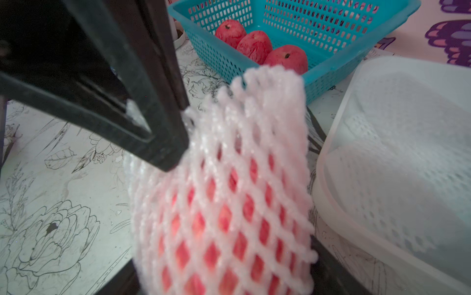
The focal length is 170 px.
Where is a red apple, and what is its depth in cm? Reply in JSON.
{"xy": [288, 55], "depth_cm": 25.1}
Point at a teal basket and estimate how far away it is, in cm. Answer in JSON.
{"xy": [336, 29], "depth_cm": 31.0}
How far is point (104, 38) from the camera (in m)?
0.044
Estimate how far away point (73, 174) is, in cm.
27.1
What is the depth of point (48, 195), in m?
0.256
